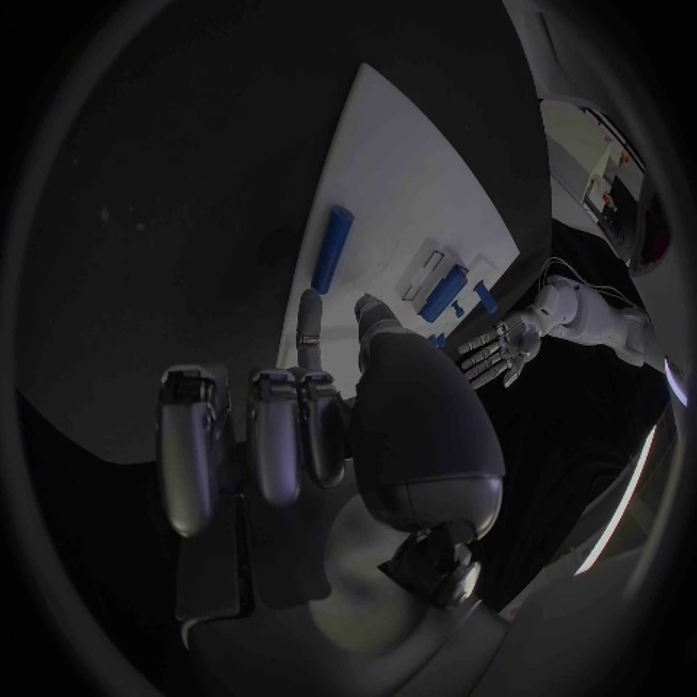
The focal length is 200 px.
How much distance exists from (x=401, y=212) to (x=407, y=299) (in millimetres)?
95

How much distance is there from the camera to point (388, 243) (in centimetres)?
14.4

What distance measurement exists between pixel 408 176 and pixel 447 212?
6.1 cm

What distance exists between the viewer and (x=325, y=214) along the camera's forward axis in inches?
4.28

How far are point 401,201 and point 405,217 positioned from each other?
0.013 m

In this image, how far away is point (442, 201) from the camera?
0.132 meters

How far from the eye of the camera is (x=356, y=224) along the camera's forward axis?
0.398ft

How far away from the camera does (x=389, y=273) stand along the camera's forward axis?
170 mm

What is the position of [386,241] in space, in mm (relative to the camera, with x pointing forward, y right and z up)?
(142, 34, 67)

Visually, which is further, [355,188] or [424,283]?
[424,283]

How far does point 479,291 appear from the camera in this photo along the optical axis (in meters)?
0.253

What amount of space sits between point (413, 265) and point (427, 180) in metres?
0.069

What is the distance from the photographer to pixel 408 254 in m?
0.163

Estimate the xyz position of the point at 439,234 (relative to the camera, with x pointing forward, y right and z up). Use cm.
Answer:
(15.8, 8.9, 8.5)

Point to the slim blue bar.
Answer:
(333, 247)

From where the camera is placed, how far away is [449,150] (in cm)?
10.0
